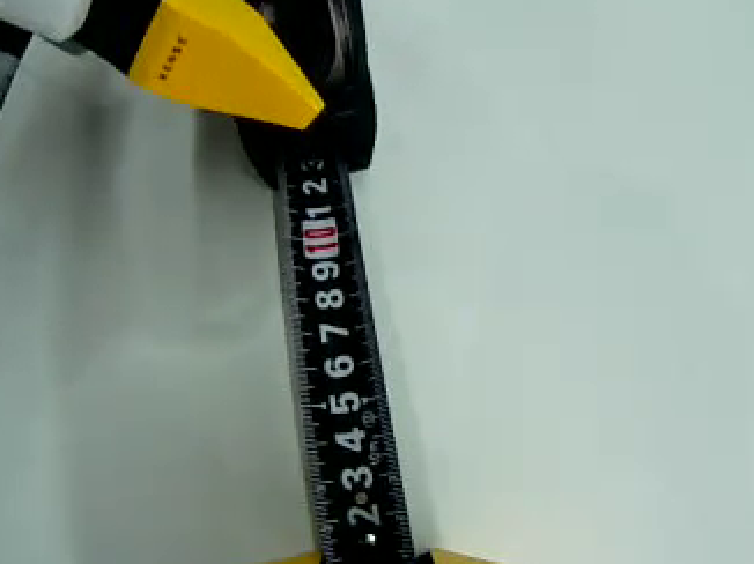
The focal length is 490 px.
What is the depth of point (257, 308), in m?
0.15
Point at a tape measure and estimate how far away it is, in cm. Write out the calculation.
Position in the image: (352, 468)
Edge pixels: (295, 383), (382, 372)
Size in the image = sqrt((382 - 295)**2 + (383 - 372)**2) = 88 px
Real size ~ 2.3 cm
Depth = focal length * real size / size in the image = 490 * 2.3 / 88 = 12.8 cm
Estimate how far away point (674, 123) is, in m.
0.17
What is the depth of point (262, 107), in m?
0.11
